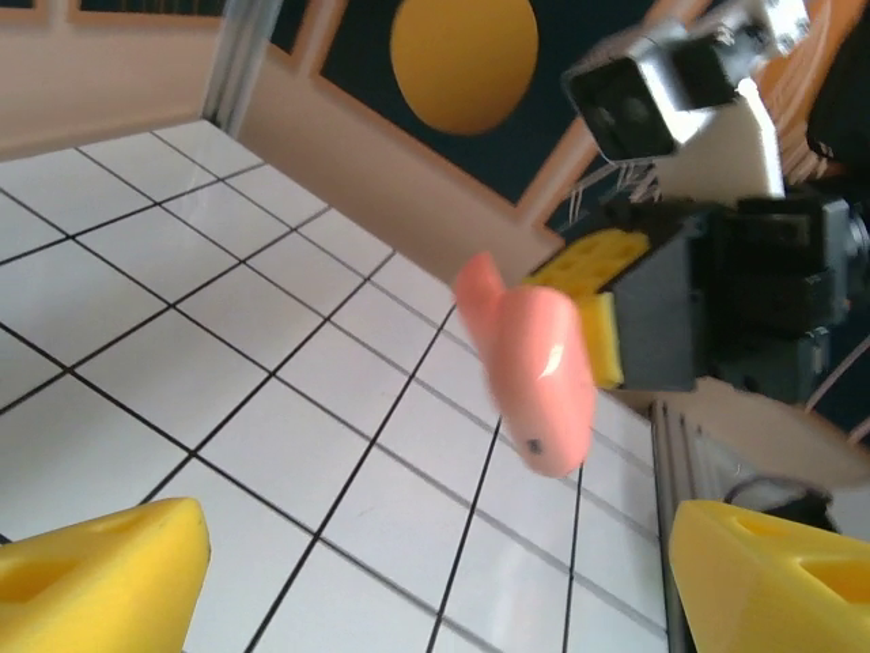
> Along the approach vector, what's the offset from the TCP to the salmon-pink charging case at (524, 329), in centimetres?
5.1 cm.
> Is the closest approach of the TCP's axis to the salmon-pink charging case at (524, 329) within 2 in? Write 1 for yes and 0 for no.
1
